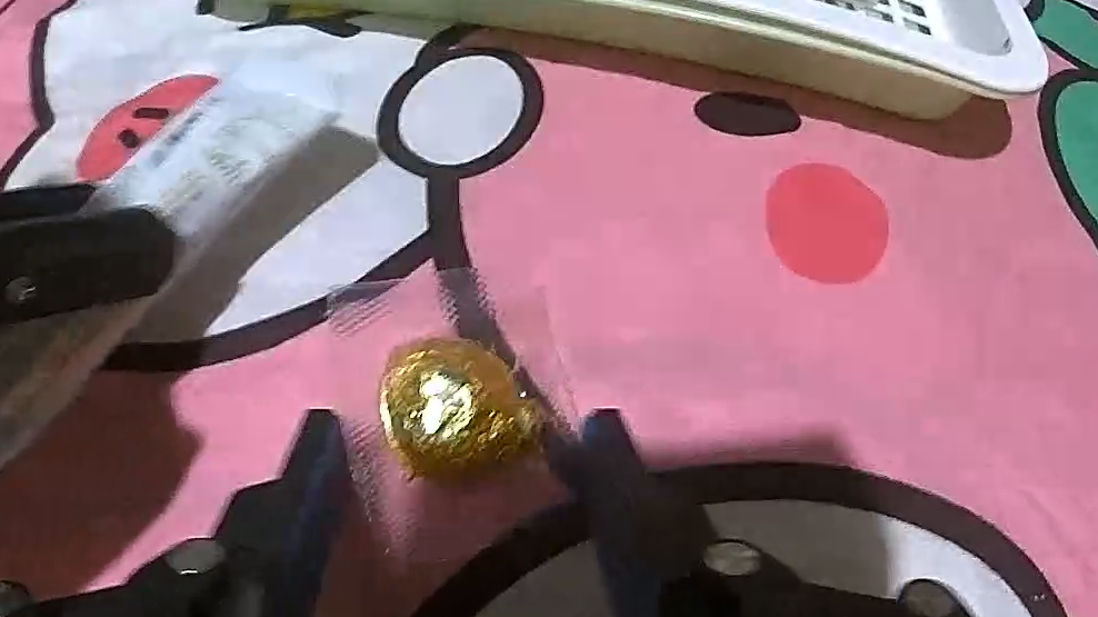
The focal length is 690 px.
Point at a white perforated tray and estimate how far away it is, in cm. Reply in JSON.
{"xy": [914, 49], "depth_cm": 14.3}
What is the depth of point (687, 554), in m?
0.074
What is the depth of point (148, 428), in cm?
13.8
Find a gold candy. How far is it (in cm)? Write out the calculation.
Location: (457, 415)
Edges: (421, 342), (486, 470)
Apparent size = √((486 - 421)² + (470 - 342)²) = 144 px
True size ≈ 2.7 cm
Distance = focal length × true size / apparent size = 690 × 2.7 / 144 = 12.9 cm
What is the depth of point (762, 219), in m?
0.159
